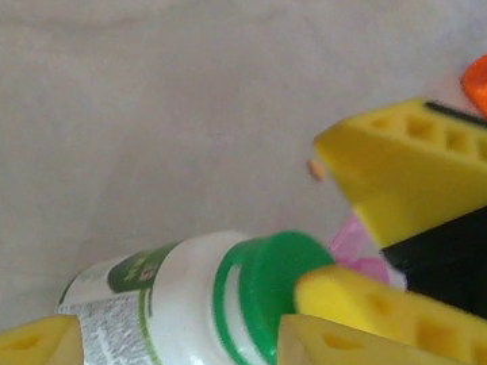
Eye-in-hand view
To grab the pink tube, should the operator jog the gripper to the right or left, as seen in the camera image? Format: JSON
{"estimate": "right"}
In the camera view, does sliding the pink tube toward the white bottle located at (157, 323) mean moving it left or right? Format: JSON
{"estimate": "left"}
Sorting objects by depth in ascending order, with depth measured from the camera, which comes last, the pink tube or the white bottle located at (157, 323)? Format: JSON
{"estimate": "the pink tube"}
